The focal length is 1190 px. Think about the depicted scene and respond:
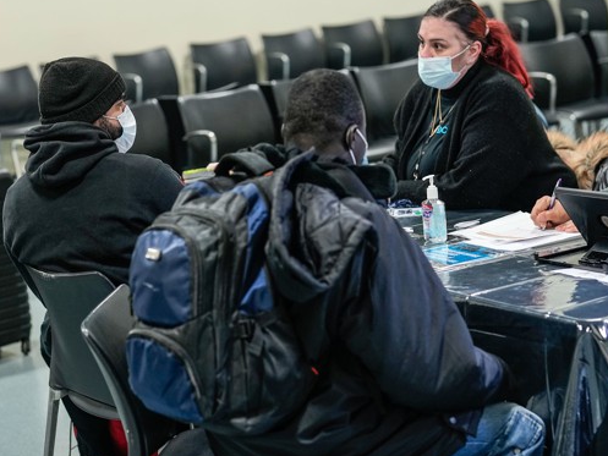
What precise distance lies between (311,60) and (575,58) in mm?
2166

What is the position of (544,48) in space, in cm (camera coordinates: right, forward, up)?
(138, 687, 103)

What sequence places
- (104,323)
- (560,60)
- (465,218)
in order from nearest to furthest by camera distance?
(104,323)
(465,218)
(560,60)

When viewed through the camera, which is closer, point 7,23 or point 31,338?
point 31,338

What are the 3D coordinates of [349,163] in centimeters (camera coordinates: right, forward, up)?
(8, 216, 12)

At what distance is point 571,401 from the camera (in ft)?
7.07

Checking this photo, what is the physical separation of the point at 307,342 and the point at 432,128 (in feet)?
5.56

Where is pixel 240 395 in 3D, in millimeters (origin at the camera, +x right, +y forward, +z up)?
(-100, 1870, -263)

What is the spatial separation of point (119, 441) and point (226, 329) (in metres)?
1.04

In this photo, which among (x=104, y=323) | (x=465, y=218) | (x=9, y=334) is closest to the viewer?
(x=104, y=323)

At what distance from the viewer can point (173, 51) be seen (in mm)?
8426

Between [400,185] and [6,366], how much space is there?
1.77 meters

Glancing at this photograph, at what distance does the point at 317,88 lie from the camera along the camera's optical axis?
2161mm

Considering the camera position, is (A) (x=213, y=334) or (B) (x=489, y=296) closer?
(A) (x=213, y=334)

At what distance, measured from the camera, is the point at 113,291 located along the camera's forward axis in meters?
2.34

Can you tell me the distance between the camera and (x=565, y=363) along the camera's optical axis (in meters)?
2.16

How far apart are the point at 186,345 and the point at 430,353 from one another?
1.30 ft

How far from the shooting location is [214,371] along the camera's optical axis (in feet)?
6.08

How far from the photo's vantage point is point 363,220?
1.86 m

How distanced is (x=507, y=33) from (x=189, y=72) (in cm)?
535

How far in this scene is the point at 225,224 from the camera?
1846 millimetres

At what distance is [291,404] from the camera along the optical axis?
74.6 inches
